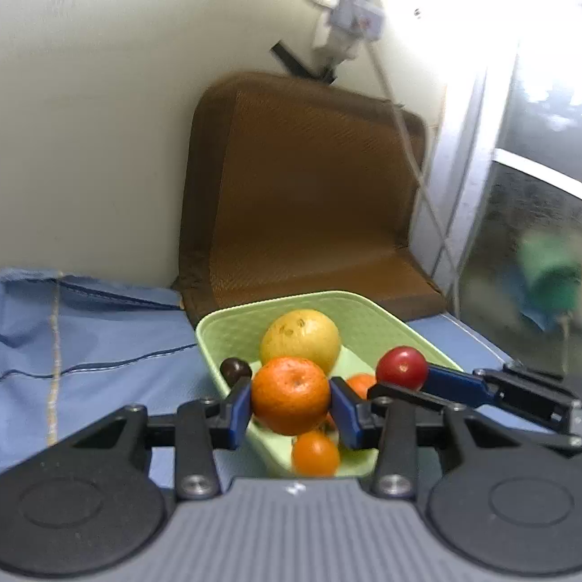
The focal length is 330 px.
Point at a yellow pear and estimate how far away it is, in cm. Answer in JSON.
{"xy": [301, 335], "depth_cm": 24.6}
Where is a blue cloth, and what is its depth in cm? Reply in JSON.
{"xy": [63, 349], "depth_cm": 26.1}
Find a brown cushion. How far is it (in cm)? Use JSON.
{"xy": [305, 197], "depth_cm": 40.4}
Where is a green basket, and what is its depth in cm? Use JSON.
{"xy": [238, 320], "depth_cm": 28.2}
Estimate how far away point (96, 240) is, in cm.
32.1
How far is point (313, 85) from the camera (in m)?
0.33
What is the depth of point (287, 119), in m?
0.33
